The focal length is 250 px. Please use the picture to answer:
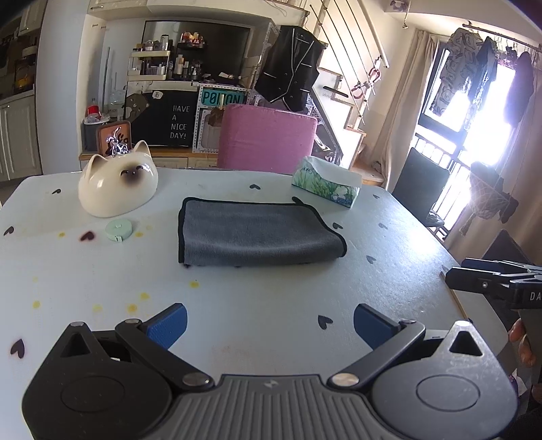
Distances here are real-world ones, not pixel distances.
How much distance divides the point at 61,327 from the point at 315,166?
630mm

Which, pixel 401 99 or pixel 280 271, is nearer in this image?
pixel 280 271

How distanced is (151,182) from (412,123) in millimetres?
2875

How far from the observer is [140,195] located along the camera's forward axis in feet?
1.43

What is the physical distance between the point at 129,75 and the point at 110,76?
1.525 ft

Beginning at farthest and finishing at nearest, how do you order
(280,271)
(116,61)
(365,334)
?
1. (116,61)
2. (280,271)
3. (365,334)

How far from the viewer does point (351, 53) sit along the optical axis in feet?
5.27

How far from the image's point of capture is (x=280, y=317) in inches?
13.42

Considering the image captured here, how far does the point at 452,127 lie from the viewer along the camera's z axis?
1906 millimetres

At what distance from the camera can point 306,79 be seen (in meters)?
1.65

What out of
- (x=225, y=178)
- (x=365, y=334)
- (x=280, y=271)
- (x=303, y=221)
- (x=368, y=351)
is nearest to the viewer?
(x=365, y=334)

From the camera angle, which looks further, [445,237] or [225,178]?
[445,237]

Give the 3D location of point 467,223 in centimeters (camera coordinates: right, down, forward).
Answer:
(160.5, -19.0, 158.2)

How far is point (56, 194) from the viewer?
1.370 feet

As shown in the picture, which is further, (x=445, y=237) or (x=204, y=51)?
(x=445, y=237)

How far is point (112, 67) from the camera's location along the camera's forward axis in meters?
1.50

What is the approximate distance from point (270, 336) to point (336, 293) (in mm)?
144

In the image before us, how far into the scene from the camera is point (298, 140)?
1846 mm

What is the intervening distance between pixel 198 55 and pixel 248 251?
2.03m

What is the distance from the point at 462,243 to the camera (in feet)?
6.14

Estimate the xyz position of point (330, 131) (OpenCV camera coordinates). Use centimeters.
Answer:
(55.4, -105.4, 209.1)

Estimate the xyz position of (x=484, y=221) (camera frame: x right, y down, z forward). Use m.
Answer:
(1.856, -0.218, 1.597)

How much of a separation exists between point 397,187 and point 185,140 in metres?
1.71
